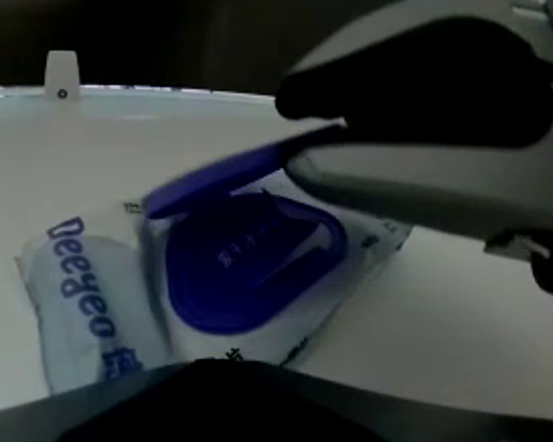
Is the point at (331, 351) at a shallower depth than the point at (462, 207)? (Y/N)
N
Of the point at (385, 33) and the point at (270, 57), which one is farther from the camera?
point at (270, 57)
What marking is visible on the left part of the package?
The left part of the package bears large blue lettering that appears to begin with "Deegeo".
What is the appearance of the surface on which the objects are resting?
The objects are resting on a plain, smooth, whitish surface.
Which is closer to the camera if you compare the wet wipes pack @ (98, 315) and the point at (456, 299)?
wet wipes pack @ (98, 315)
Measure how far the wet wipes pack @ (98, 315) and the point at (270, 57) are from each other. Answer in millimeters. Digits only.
412
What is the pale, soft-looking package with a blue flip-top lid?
It appears to be a pack of wet wipes.
